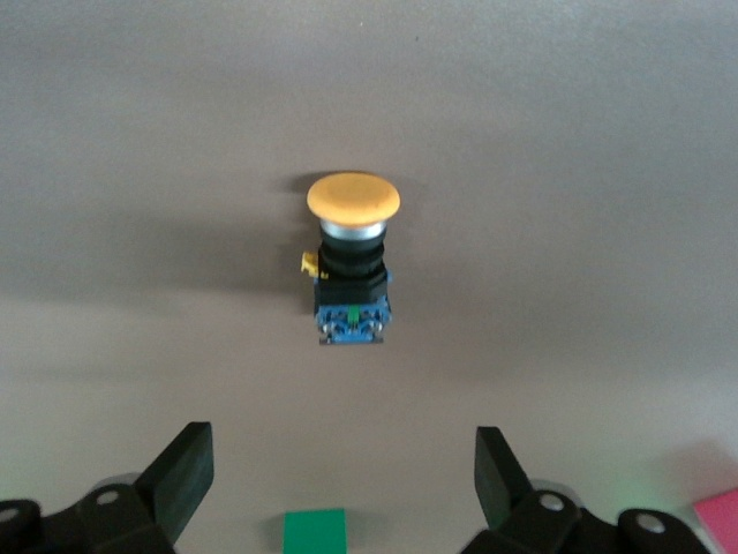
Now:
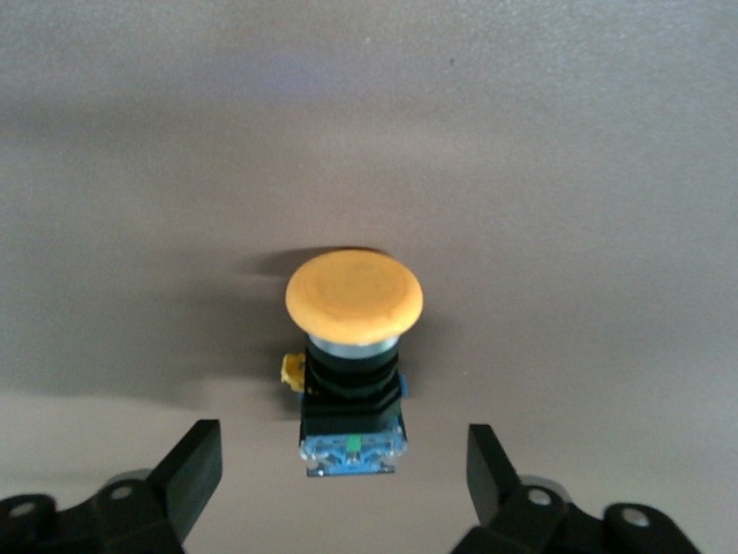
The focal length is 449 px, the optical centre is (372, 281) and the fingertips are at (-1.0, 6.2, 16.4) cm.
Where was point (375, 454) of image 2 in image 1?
[368, 325]
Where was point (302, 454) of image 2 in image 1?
[316, 324]
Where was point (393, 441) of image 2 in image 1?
[382, 314]
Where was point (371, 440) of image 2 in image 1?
[366, 312]
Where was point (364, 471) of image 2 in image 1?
[361, 340]
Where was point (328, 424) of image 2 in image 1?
[335, 297]
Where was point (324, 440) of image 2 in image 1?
[332, 311]
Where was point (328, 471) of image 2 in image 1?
[334, 339]
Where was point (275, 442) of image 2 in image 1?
[293, 335]
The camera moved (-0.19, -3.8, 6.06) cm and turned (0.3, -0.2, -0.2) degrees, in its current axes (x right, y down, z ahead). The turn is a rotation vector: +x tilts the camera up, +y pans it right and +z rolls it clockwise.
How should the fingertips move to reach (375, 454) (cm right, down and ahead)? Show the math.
In image 1: (368, 325)
Lens distortion: small
Without the rotation = (368, 325) rotated by (-0.3, 0.2, 0.2) degrees = (369, 327)
Disparity in y = 327 - 454 = -127 px
Pixels from centre = 327 - 281 = 46 px
Depth = (focal length * move down - pixels from centre * move ahead) / disparity = (449 * (-3.8) - 46 * 6.06) / (-127) = (-1706.2 - 278.76) / (-127) = -1984.96 / (-127) = 15.6 cm
Right of the camera = (x - centre x) * depth / focal length = (375 - 372) * 15.6 / 449 = 0.1 cm
Down from the camera = (y - centre y) * depth / focal length = (454 - 281) * 15.6 / 449 = 6.0 cm
Offset = (right, down, depth) - fingertips = (0.1, 6.0, 15.6) - (-1.0, 6.2, 16.4) = (1.1, -0.2, -0.8) cm
Would closing now pinch that exact spot? yes
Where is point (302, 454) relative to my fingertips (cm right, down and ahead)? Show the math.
In image 1: (316, 324)
Lens distortion: small
Without the rotation = (316, 324) rotated by (-0.3, 0.2, 0.2) degrees = (317, 326)
Disparity in y = 326 - 454 = -128 px
Pixels from centre = 326 - 281 = 45 px
Depth = (focal length * move down - pixels from centre * move ahead) / disparity = (449 * (-3.8) - 45 * 6.06) / (-128) = (-1706.2 - 272.7) / (-128) = -1978.9 / (-128) = 15.5 cm
Right of the camera = (x - centre x) * depth / focal length = (302 - 372) * 15.5 / 449 = -2.4 cm
Down from the camera = (y - centre y) * depth / focal length = (454 - 281) * 15.5 / 449 = 6.0 cm
Offset = (right, down, depth) - fingertips = (-2.4, 6.0, 15.5) - (-1.0, 6.2, 16.4) = (-1.4, -0.2, -0.9) cm
Would closing now pinch that exact spot? yes
